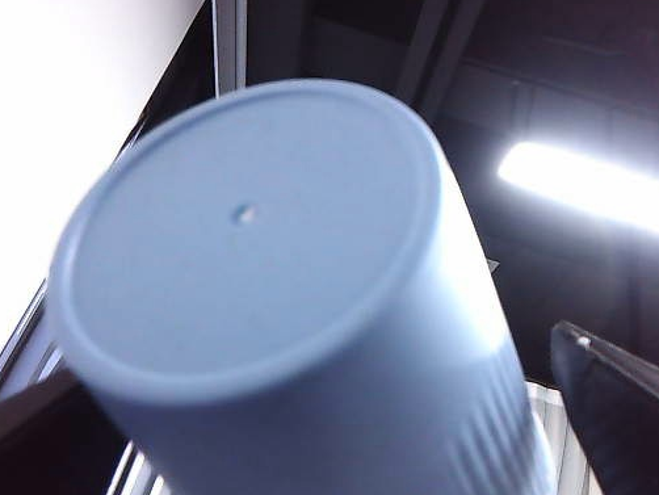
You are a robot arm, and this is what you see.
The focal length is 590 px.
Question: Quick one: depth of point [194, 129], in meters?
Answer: Roughly 0.101 meters

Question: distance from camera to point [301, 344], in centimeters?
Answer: Roughly 7.2 centimeters

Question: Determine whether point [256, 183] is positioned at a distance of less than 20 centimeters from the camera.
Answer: Yep

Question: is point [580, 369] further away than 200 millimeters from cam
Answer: Nope

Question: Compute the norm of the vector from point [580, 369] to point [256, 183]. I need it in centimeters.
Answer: Roughly 6.8 centimeters

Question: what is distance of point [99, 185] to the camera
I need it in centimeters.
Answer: Roughly 9.7 centimeters

